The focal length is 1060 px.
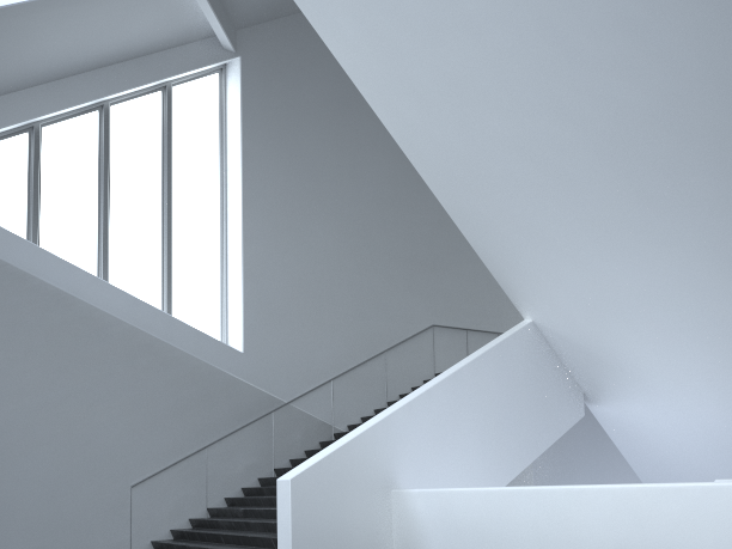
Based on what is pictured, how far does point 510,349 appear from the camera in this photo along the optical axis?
1632 centimetres

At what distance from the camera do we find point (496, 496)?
1136 cm

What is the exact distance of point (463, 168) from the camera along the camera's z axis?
14.2 m

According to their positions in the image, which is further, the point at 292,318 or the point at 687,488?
the point at 292,318

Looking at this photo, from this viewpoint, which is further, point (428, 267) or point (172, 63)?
point (428, 267)

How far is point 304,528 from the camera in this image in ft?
40.2

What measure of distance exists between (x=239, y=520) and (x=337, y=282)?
685 centimetres

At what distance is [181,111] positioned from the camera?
68.7 feet

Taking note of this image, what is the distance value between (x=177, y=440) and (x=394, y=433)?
21.1ft

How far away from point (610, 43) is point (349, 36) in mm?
4504

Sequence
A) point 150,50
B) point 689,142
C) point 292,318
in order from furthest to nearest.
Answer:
1. point 292,318
2. point 150,50
3. point 689,142

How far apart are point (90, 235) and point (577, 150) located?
1036 cm

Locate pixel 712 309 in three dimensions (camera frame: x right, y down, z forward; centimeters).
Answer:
(415, 41, 1245)

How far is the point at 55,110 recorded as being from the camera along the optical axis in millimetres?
18486

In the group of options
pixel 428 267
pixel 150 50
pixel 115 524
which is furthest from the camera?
pixel 428 267

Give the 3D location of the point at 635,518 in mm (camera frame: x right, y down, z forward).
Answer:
(2430, 2200, 9315)

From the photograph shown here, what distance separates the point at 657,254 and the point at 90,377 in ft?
33.0

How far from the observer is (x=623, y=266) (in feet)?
43.3

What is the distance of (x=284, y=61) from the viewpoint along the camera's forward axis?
22.1 metres

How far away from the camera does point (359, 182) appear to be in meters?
23.0

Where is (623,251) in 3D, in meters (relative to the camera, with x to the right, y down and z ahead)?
(3.17, -0.28, 12.89)

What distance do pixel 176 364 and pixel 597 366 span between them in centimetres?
752

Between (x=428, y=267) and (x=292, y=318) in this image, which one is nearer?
(x=292, y=318)
